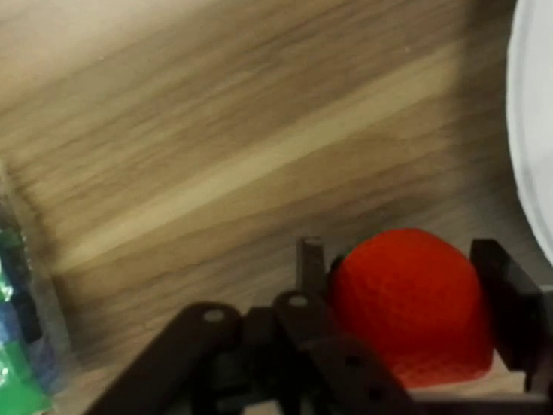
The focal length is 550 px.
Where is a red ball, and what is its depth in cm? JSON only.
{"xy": [408, 303], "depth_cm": 13.8}
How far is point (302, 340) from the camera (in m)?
0.107
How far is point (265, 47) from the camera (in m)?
0.165
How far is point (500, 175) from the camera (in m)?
0.187
